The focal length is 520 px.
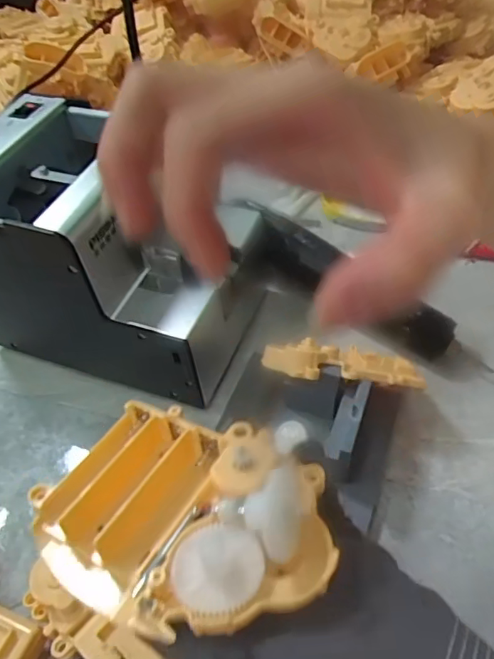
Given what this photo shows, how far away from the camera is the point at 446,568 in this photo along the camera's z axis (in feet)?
0.935

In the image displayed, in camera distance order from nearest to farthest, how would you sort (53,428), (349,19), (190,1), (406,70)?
(53,428) → (406,70) → (349,19) → (190,1)

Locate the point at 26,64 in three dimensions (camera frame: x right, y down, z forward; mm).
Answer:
(-205, -246, 482)

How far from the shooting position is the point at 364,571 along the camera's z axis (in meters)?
0.177

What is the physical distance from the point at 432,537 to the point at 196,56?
21.45 inches

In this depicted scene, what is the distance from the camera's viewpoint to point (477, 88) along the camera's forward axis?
44.8 centimetres

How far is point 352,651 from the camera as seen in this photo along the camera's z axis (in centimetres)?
14.4

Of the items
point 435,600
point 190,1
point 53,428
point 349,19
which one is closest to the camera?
point 435,600

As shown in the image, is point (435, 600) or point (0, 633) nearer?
point (435, 600)

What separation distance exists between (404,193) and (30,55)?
1.527ft

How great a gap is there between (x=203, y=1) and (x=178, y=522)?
0.587 metres

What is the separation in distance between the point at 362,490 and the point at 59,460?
0.653 feet

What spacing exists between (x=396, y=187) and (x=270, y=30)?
48.9 cm

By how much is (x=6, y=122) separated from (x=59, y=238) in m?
0.136

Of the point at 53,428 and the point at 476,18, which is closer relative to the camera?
the point at 53,428

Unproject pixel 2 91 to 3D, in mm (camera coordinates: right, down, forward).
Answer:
(-255, -248, 542)

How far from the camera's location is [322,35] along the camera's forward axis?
0.544 meters

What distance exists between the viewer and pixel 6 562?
1.008 feet

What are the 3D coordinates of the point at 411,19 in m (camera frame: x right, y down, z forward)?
(0.170, -0.322, 0.539)

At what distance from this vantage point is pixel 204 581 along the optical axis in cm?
15.7

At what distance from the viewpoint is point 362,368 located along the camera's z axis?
316mm

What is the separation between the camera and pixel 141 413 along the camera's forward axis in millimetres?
215

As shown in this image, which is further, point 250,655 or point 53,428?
point 53,428
